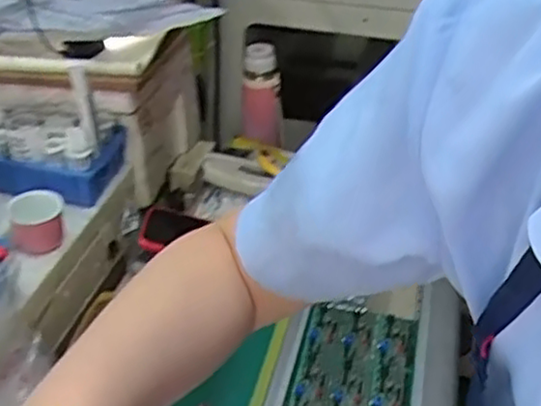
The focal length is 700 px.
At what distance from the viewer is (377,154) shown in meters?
0.31

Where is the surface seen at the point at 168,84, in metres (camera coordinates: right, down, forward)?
(-0.162, -0.188, 1.121)

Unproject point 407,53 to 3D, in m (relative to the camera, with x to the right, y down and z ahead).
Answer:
(0.057, -0.062, 0.292)

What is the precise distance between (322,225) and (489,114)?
4.20 inches

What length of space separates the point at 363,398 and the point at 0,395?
1.231 ft

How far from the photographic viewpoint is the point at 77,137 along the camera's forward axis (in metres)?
0.93

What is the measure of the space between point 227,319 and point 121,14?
587 millimetres

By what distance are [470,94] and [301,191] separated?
0.372 feet

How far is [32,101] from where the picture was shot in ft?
3.31

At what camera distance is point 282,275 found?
14.52 inches

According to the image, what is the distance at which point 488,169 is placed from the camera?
0.26 m

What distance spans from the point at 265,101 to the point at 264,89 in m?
0.04

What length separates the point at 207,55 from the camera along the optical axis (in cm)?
126.2

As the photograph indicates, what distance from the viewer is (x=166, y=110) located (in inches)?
44.78

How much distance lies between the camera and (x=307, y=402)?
737 mm

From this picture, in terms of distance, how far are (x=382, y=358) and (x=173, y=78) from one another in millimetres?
587

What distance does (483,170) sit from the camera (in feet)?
0.86

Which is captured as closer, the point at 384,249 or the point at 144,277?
the point at 384,249

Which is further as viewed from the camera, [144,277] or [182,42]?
[182,42]

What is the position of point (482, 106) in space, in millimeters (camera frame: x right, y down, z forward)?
(79, -36, 262)

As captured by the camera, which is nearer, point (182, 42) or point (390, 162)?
point (390, 162)

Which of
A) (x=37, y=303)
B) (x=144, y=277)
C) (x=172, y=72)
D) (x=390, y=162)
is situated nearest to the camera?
(x=390, y=162)

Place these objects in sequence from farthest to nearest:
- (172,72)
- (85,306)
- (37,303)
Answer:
(172,72), (85,306), (37,303)
